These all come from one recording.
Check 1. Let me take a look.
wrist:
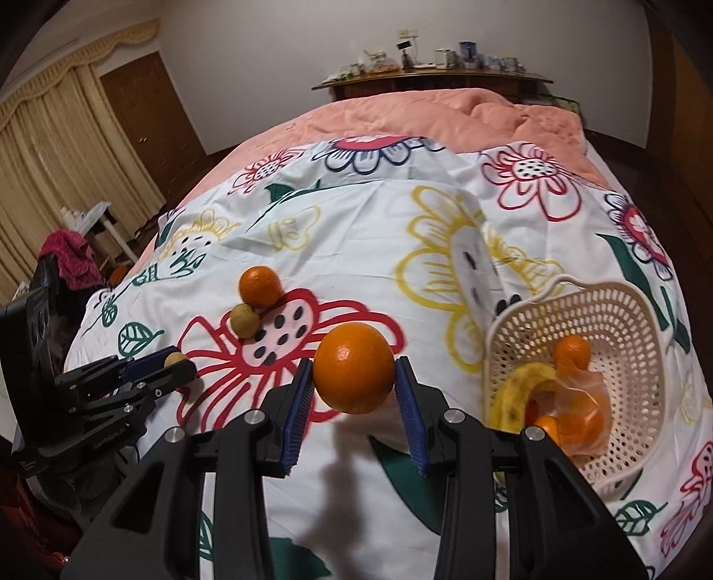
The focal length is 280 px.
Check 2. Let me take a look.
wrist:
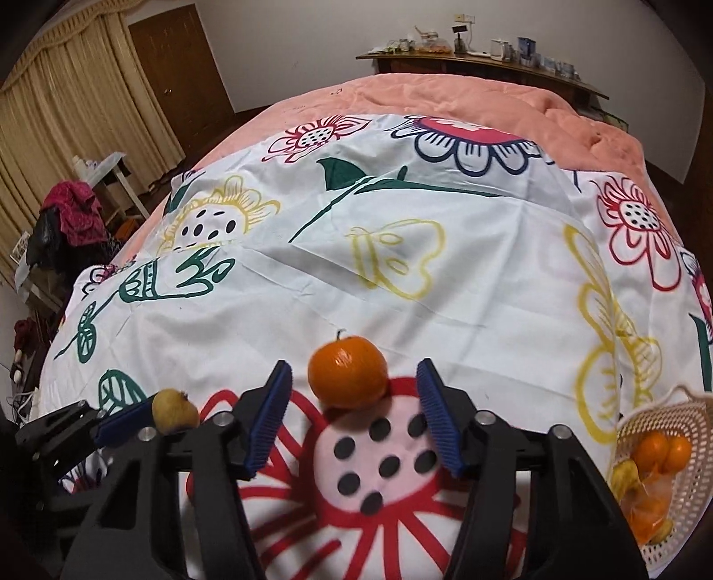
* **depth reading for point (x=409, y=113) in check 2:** 0.582 metres.
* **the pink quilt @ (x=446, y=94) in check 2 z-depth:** 0.560 metres.
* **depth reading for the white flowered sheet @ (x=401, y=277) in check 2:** 0.167 metres.
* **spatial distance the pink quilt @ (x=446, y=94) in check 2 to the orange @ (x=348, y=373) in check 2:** 0.761 metres.
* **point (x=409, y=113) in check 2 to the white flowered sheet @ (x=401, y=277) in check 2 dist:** 0.623 metres.
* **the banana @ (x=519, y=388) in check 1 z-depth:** 0.184 metres.
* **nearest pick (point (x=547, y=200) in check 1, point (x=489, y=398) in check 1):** Point (x=489, y=398) in check 1.
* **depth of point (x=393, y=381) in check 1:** 0.117 metres.
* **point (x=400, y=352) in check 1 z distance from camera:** 0.164 metres.
